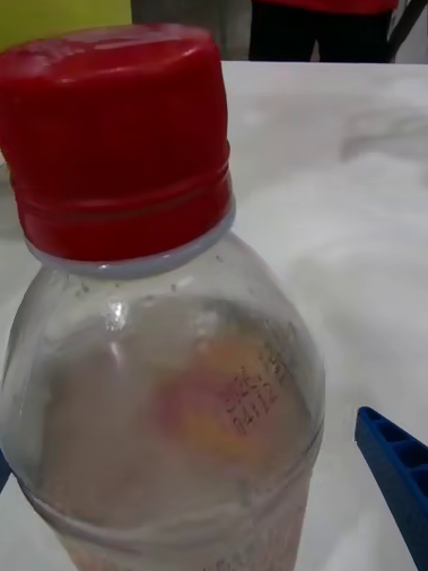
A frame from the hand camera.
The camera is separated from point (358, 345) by 0.294 m.
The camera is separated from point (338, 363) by 0.283 m.
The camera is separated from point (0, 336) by 0.315 m.
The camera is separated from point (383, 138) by 0.554 m.
